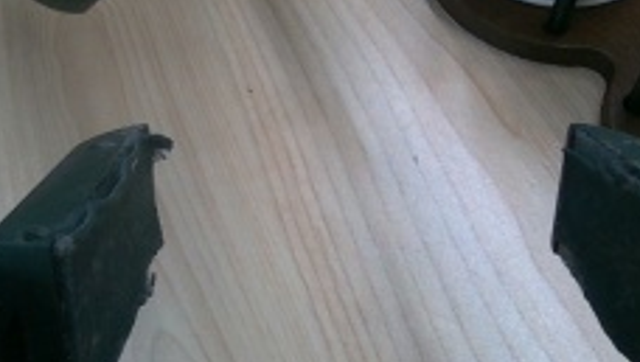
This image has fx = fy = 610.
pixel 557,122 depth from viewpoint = 20.1 cm
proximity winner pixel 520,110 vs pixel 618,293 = pixel 618,293
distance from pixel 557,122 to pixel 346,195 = 7.3 cm
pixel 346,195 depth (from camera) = 19.8 cm
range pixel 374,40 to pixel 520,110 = 5.8 cm
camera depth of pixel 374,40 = 22.5 cm
